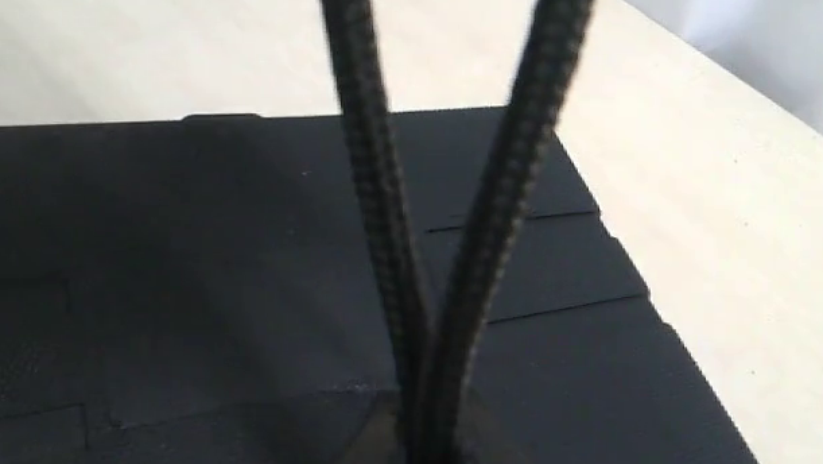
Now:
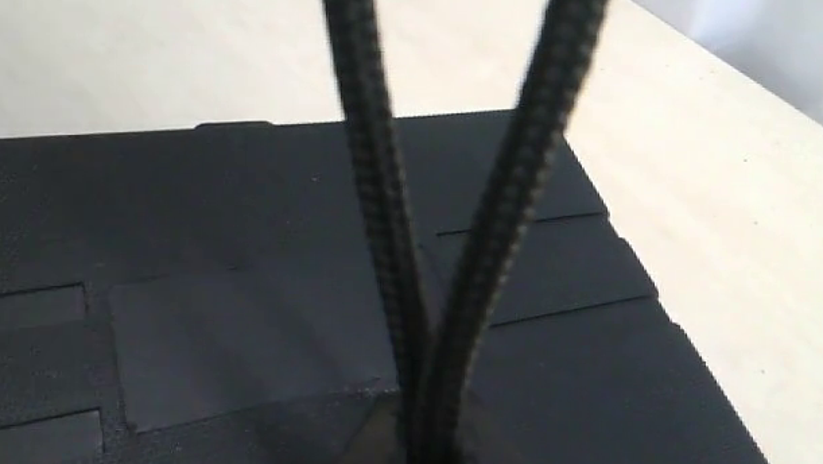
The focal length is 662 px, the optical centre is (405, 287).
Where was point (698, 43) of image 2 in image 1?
[689, 44]
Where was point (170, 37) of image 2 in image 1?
[158, 29]
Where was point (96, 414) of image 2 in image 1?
[78, 410]
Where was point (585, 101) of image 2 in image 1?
[575, 98]
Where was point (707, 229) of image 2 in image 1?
[698, 230]
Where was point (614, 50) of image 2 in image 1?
[607, 49]
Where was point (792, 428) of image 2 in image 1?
[782, 428]
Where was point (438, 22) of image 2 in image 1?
[430, 18]
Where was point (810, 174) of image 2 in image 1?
[800, 175]
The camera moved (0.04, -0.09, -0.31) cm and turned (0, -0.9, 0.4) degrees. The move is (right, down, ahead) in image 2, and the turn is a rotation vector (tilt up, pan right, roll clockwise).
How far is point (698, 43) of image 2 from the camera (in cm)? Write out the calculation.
Same point in image 1: (689, 44)
Lens distortion: small
Without the rotation = (689, 44) rotated by (0, 0.9, -0.4) degrees = (700, 40)
Disparity in y = 40 - 43 = -3 px, too small to triangulate
Depth ≈ 45.2 cm
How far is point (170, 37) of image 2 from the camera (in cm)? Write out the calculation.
Same point in image 1: (158, 29)
Lens distortion: small
Without the rotation = (158, 29) rotated by (0, 0.9, -0.4) degrees = (168, 32)
Disparity in y = 32 - 37 = -5 px, too small to triangulate
Depth ≈ 34.3 cm
